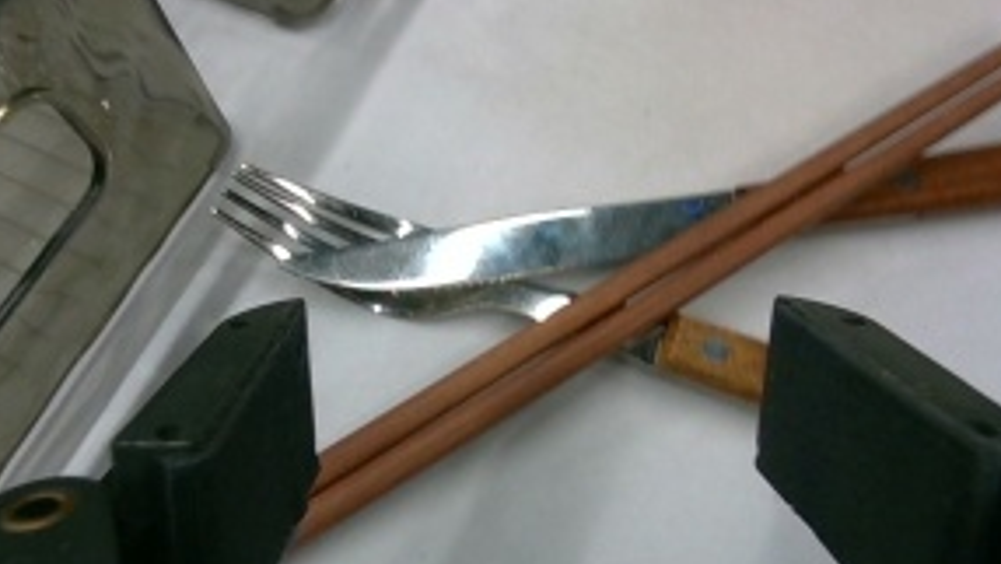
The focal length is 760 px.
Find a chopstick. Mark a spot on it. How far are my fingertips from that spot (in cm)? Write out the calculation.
Where the fingertips would meet: pixel (543, 345), depth ~ 11.4 cm
Chopstick: pixel (400, 443), depth ~ 16.2 cm
Forward = object depth - fingertip depth = 16.2 - 11.4 = 4.8 cm
Right of the fingertips ~ -2.6 cm
Down from the fingertips ~ 2.4 cm
Total distance = sqrt(forward**2 + right**2 + down**2) = sqrt(4.8**2 + (-2.6)**2 + 2.4**2) = 6.0 cm
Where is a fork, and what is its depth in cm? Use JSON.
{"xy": [281, 215], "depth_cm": 18.5}
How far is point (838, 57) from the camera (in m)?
0.20
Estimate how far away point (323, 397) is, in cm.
17.3
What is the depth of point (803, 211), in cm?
16.5
